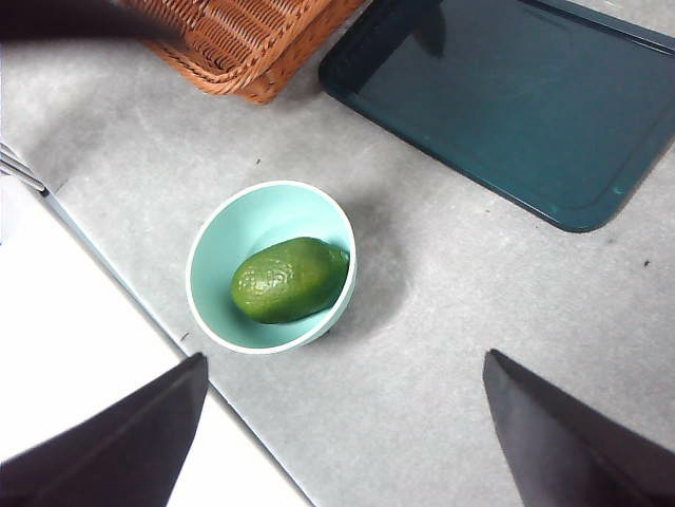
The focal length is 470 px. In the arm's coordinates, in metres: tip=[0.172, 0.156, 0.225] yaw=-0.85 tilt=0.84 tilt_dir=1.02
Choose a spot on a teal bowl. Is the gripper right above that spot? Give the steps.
Teal bowl: at (270, 213)
Spot straight below the gripper: (444, 427)
Gap right in the image ≈ -0.112 m
Gap up in the image ≈ 0.148 m
Image right, in the arm's axes = (cos(yaw), sin(yaw)) = (cos(-0.85), sin(-0.85)) = (0.660, -0.751)
Image up, in the arm's axes = (-sin(yaw), cos(yaw)) = (0.751, 0.660)
Move = gap right × image right + gap up × image up = -0.112 × (0.660, -0.751) + 0.148 × (0.751, 0.660) = (0.037, 0.182) m
New position = tip + move = (0.172, 0.156) + (0.037, 0.182) = (0.209, 0.338) m
Length of the move = √(0.037² + 0.182²) = 0.186 m
Lined up (within 0.02 m)? 0.186 ≥ 0.02, so no
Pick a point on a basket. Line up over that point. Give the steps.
Basket: at (243, 48)
Spot straight below the gripper: (444, 427)
Gap right in the image ≈ -0.160 m
Gap up in the image ≈ 0.338 m
Image right, in the arm's axes = (cos(yaw), sin(yaw)) = (cos(-0.85), sin(-0.85)) = (0.660, -0.751)
Image up, in the arm's axes = (-sin(yaw), cos(yaw)) = (0.751, 0.660)
Move = gap right × image right + gap up × image up = -0.160 × (0.660, -0.751) + 0.338 × (0.751, 0.660) = (0.148, 0.343) m
New position = tip + move = (0.172, 0.156) + (0.148, 0.343) = (0.320, 0.499) m
Length of the move = √(0.148² + 0.343²) = 0.374 m
Lined up to begin with (within 0.02 m)? 0.374 ≥ 0.02, so no
